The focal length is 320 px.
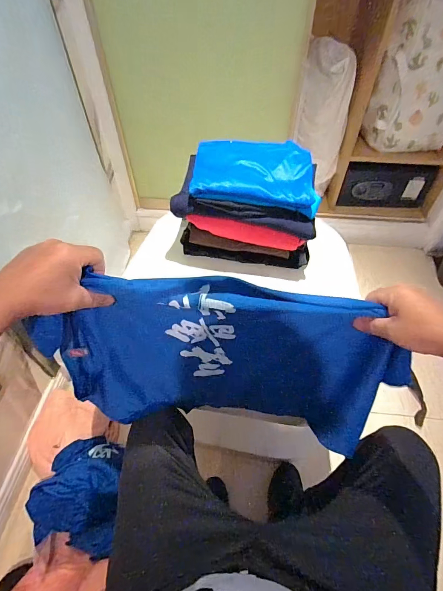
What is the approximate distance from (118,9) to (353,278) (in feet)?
4.055

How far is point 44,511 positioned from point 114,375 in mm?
649

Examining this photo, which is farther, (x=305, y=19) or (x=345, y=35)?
(x=345, y=35)

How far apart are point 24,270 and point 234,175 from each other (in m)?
0.472

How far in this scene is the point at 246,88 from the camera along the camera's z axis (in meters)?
1.297

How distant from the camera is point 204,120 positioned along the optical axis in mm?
1431

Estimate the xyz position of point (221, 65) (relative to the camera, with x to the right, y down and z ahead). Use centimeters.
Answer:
(-0.1, -91.2, 126.8)

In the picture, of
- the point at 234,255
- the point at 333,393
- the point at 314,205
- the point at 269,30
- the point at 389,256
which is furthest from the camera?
the point at 389,256

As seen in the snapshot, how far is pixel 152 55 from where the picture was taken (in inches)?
49.60

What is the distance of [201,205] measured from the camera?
0.686m

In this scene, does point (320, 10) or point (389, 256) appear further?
point (389, 256)

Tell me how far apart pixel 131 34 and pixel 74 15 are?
19.8cm

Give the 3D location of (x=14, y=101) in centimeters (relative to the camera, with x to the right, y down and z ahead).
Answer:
(-53.8, -50.4, 83.2)

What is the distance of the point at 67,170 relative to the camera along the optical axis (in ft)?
3.553

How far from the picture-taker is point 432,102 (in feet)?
4.318

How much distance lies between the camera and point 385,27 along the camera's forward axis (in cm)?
115.9

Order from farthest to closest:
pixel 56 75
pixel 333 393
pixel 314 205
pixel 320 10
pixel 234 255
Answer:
pixel 320 10 > pixel 56 75 > pixel 234 255 > pixel 314 205 > pixel 333 393

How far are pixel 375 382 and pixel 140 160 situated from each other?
4.789 ft

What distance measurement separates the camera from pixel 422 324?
1.232 ft

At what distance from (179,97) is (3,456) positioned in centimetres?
146.5

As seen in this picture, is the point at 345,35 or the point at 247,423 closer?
the point at 247,423

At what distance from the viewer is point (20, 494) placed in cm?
97.2

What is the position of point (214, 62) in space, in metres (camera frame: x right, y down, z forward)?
(-0.026, -0.923, 1.267)
